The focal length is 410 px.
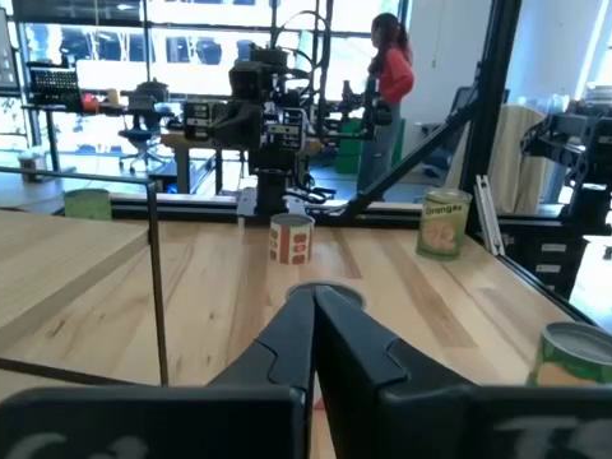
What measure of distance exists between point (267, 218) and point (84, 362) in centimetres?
43.4

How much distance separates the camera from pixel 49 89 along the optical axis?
3518 mm

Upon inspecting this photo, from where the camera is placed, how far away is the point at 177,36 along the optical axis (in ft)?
12.28

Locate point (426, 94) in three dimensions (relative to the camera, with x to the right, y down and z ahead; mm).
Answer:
(1226, -1381, 4357)

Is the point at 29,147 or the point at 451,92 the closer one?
the point at 29,147

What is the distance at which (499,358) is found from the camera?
0.42 m

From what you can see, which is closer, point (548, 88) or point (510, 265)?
point (510, 265)

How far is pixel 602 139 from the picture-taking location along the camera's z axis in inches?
28.04

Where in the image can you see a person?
(390, 70)

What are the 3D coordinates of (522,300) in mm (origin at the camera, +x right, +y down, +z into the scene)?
(273, 90, 544)

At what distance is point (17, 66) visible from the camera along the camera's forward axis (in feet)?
11.48

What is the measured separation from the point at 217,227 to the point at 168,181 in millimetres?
1950

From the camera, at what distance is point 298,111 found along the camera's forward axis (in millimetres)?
563

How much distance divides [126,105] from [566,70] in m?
3.91

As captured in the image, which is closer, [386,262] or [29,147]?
[386,262]

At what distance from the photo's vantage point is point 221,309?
46.5 cm

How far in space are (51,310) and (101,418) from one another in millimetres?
184

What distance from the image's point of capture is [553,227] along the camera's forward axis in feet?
2.60
